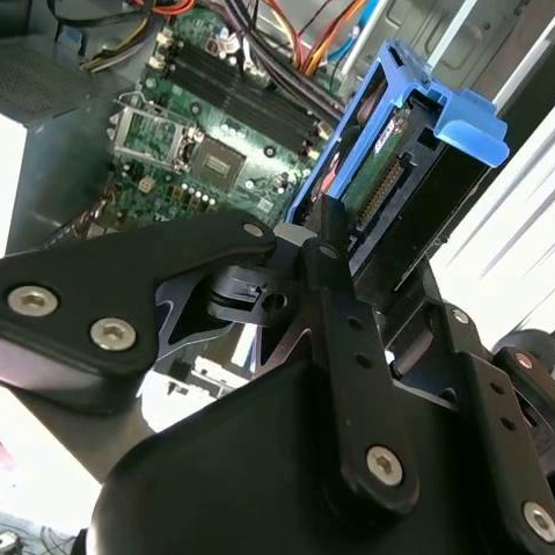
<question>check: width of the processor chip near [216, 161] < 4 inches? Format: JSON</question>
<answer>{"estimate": true}</answer>
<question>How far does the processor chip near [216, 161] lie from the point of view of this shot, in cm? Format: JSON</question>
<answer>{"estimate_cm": 43.1}</answer>
